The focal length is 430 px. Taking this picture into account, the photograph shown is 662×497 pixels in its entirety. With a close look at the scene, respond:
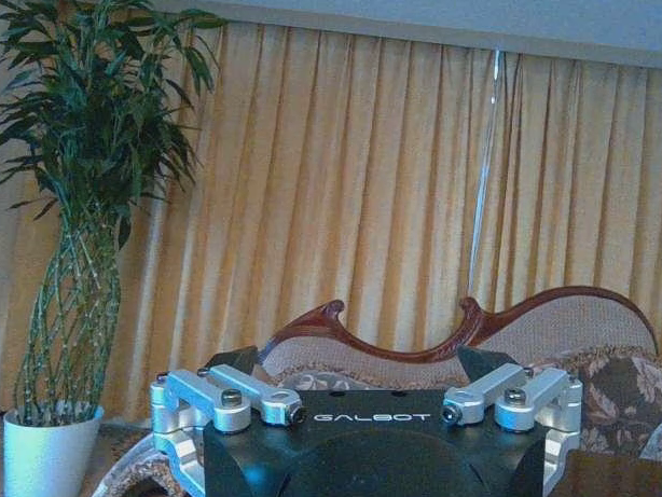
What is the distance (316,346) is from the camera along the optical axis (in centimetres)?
170.5

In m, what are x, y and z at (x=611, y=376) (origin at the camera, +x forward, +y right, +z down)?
(1.451, 0.982, 0.449)

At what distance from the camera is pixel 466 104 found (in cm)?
233.3

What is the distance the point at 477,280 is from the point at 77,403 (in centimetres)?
192.6

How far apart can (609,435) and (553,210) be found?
4.206 ft

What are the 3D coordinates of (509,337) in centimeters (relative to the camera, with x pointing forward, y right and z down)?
(172.1, 73.2, 36.8)

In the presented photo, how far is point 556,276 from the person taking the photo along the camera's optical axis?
229.4 centimetres

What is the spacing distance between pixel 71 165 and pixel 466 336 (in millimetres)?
1673

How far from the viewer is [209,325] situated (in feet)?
7.59

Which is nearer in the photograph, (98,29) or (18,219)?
(98,29)

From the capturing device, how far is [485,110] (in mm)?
2327

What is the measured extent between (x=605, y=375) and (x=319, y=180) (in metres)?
1.57

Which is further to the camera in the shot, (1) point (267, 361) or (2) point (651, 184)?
(2) point (651, 184)

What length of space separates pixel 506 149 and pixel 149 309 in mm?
2124

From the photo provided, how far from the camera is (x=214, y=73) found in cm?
233.1

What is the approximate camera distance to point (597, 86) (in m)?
2.35

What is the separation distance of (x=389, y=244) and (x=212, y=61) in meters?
1.39

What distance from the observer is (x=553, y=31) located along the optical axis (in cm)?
202.0

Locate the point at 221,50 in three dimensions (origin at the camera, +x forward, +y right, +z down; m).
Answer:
(2.377, -0.608, -1.104)

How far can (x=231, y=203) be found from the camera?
91.81 inches
